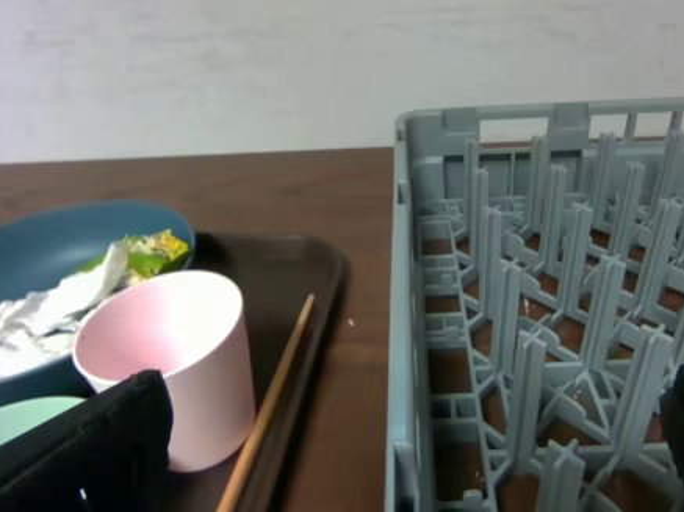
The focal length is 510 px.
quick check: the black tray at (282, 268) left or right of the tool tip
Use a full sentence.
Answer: To grasp the black tray at (282, 268), the jaws have to slide left.
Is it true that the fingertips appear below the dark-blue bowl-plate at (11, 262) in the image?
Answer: Yes.
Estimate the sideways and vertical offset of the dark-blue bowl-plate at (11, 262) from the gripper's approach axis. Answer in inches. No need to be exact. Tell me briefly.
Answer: The gripper should go 12 in left and 5 in down.
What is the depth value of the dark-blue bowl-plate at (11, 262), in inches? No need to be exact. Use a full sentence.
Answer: The distance from the camera to the dark-blue bowl-plate comes out to 15 in.
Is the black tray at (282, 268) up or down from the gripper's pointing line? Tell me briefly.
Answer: You'd move down.
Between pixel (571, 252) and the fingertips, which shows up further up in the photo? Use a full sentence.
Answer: In the photo, pixel (571, 252) appears further up.
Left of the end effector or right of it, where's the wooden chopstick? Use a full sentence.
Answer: To center on the wooden chopstick, the arm must translate left.
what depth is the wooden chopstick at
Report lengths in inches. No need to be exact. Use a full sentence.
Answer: The image puts the wooden chopstick at a depth of 10 in.
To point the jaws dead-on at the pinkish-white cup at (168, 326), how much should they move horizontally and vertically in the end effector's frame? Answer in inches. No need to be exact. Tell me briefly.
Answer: The gripper should go 5 in left and 4 in down.
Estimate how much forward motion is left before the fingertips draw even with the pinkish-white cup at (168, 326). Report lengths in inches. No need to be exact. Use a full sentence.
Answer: The forward distance from the fingertips along the gripper's axis to the pinkish-white cup is 6 in.
